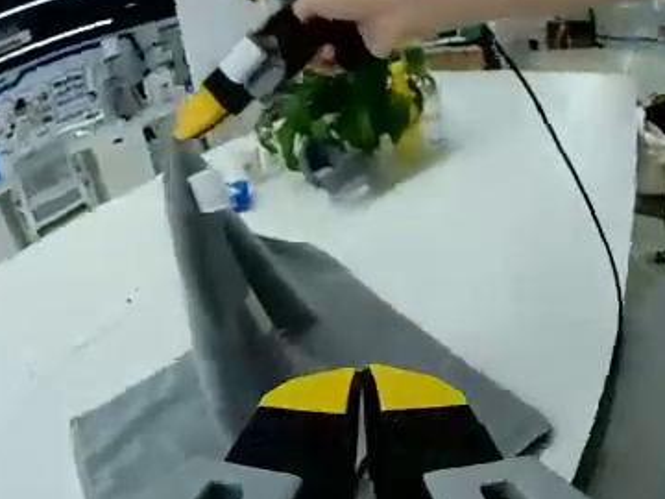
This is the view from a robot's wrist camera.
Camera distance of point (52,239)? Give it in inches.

34 in.

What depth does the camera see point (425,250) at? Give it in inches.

20 in.

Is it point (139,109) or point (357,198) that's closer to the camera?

Point (357,198).

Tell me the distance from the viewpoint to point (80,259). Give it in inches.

28 in.

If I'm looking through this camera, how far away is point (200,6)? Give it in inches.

117 in.

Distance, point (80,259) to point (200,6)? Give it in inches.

129 in.

